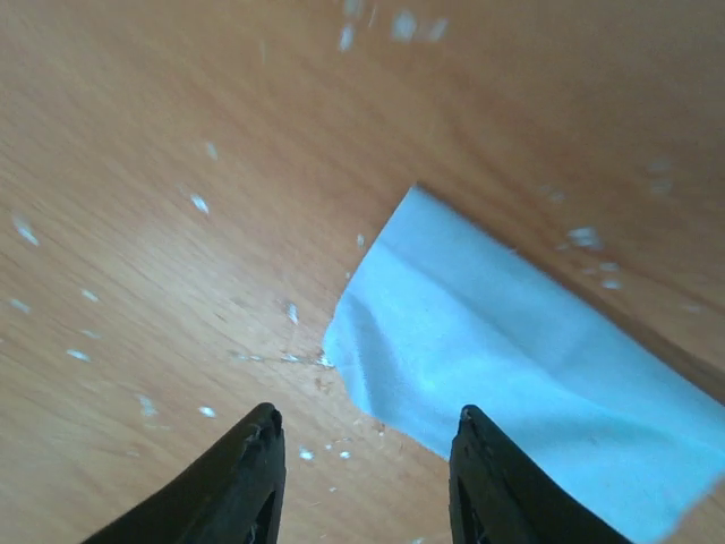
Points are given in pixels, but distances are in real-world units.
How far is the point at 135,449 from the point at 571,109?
0.662 feet

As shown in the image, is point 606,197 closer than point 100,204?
Yes

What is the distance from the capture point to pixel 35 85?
0.149 m

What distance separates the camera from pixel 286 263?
0.150 m

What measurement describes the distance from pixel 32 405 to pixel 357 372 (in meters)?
0.142

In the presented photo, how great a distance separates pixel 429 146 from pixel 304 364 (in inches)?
3.36

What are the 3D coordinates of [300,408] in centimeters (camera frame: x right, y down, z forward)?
(-2.3, 5.1, 16.3)

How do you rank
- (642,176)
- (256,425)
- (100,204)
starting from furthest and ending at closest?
(100,204) → (642,176) → (256,425)

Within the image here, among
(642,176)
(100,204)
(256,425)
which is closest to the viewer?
(256,425)

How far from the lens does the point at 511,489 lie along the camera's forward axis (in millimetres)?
60

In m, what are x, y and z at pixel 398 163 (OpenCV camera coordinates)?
(0.011, -0.032, 0.136)

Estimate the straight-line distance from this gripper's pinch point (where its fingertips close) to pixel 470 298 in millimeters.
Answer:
60

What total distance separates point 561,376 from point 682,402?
0.036 meters

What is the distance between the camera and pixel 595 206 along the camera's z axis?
129mm

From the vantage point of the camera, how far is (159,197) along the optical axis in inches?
5.97

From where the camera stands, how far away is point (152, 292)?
0.161m

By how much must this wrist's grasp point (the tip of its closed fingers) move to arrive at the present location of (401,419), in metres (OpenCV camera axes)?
(0.012, 0.019, 0.058)

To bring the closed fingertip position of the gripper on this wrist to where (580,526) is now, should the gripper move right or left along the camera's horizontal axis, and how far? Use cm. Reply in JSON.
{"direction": "right", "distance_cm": 2.4}

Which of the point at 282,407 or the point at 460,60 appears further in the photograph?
the point at 282,407

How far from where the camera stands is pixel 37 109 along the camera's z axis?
151mm

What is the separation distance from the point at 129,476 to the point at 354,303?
0.127 m

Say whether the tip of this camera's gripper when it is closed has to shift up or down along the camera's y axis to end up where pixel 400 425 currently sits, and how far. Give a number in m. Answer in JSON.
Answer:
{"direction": "down", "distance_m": 0.022}

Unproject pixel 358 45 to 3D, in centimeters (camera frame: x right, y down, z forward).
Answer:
(-0.1, -6.6, 12.9)

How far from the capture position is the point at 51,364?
177 millimetres

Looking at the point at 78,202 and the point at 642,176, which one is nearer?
the point at 642,176

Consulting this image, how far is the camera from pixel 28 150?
0.156 meters

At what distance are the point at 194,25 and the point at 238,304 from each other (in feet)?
0.297
